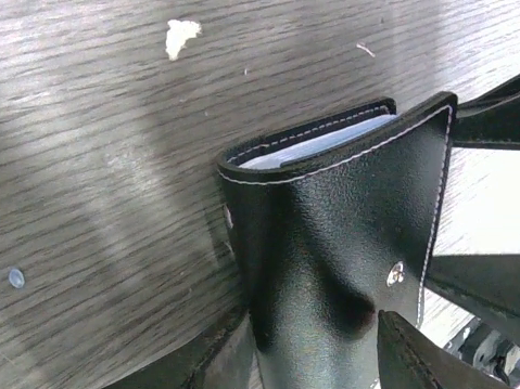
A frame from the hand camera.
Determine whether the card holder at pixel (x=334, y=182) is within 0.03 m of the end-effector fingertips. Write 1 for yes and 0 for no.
0
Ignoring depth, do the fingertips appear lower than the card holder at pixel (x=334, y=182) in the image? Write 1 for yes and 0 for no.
1
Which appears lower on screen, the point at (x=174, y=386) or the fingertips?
the point at (x=174, y=386)
